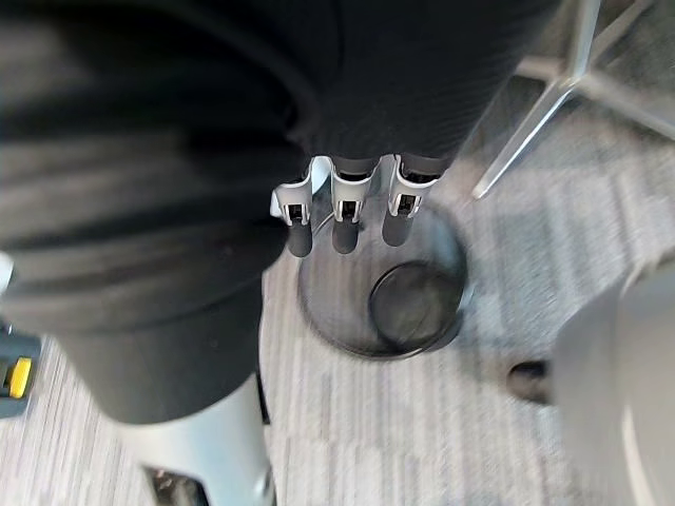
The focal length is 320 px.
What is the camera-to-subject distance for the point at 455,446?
1.697 ft

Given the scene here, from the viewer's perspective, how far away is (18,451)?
1.118 meters

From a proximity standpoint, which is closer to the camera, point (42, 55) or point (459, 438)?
point (42, 55)

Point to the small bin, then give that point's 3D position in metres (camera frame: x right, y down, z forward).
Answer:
(385, 300), at (0.106, 0.067, 0.600)

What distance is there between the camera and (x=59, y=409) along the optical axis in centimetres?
105.5

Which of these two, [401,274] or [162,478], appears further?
[401,274]

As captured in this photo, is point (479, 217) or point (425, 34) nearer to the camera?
point (425, 34)

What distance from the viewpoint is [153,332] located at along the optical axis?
52 millimetres

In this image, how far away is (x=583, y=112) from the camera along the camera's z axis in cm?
53.8

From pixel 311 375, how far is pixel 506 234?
46.0 cm

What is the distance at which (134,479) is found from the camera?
83.5 centimetres

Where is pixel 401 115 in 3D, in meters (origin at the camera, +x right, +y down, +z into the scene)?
(0.015, -0.031, 0.065)

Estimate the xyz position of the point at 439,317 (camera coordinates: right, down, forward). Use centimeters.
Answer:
(19.3, 9.2, 55.6)

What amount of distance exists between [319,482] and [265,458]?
25.36 inches

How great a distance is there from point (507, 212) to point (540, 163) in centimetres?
9.9

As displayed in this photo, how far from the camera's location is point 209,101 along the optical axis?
4.5 cm

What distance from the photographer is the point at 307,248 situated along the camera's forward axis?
164 mm

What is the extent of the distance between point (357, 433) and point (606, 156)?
0.640 meters
